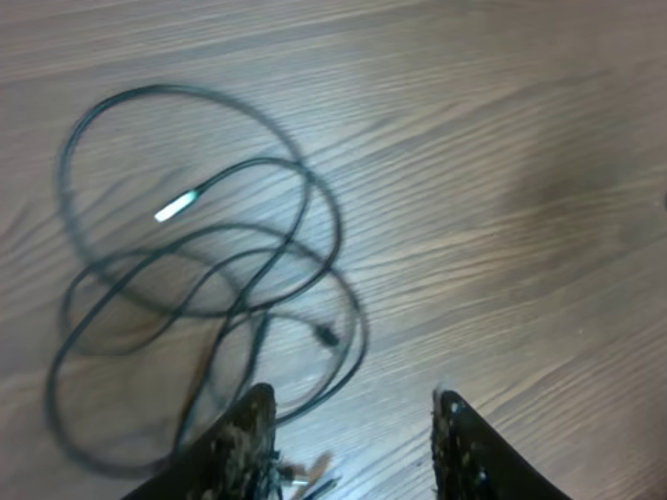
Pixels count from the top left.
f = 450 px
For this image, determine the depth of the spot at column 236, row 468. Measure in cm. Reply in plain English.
Measured from the camera, the spot at column 236, row 468 is 6.8 cm away.
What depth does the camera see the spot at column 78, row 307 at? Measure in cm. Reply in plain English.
The camera is separated from the spot at column 78, row 307 by 36.0 cm.
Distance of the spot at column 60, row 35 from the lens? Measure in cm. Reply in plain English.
The depth of the spot at column 60, row 35 is 35.6 cm.
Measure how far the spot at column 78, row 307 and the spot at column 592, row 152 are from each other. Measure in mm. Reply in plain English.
The real-world distance between the spot at column 78, row 307 and the spot at column 592, row 152 is approximately 504 mm.
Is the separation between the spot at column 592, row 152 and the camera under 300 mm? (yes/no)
No.
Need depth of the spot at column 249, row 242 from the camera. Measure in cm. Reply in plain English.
The spot at column 249, row 242 is at a depth of 38.7 cm.
